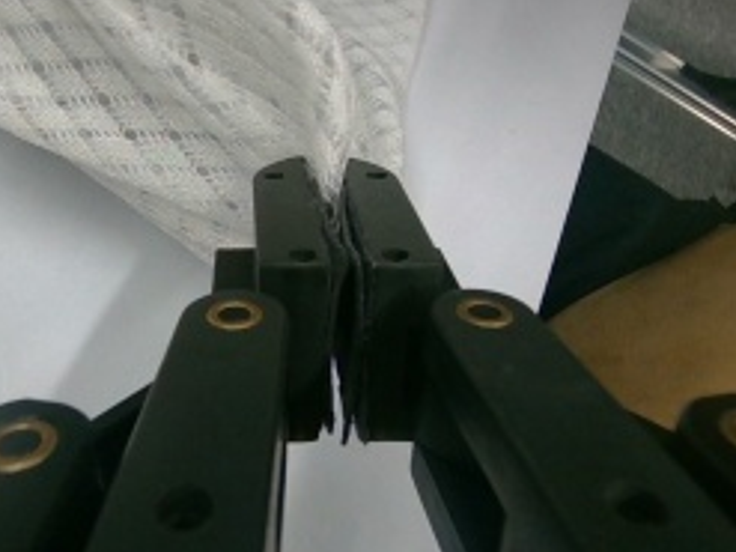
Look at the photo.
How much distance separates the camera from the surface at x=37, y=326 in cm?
11.6 cm.
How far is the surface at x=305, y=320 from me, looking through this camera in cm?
8.5 cm.
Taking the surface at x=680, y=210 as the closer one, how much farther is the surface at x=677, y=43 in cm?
89.9 cm.
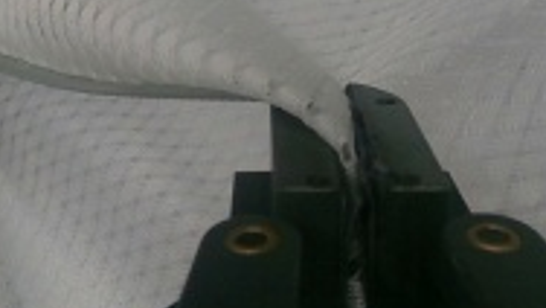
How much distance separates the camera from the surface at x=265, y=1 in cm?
19.6 cm.
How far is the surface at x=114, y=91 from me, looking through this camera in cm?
17.8 cm.
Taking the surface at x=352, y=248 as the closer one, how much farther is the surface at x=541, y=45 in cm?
8.9 cm.
